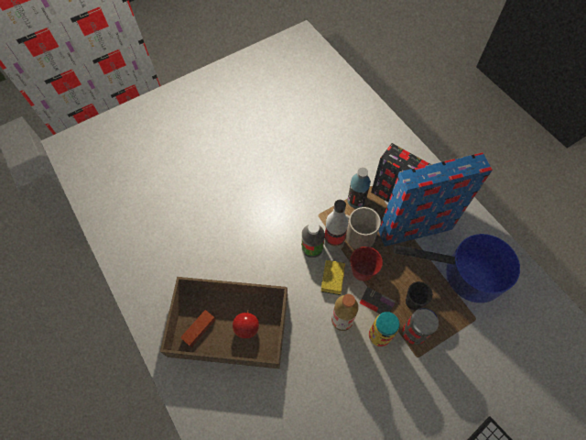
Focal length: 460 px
distance camera the cup located at (365, 263)
Answer: It's 1.32 m away.
Estimate, in the real 3D scene, the distance from the mug located at (363, 225) to the cup located at (365, 263).
Answer: It's about 0.12 m.
The jar located at (384, 329) closer than the mug located at (363, 225)?
Answer: Yes.
How do the spot at pixel (457, 231) and the spot at pixel (0, 327) compare, which is closer to the camera?
Answer: The nearer one is the spot at pixel (457, 231).
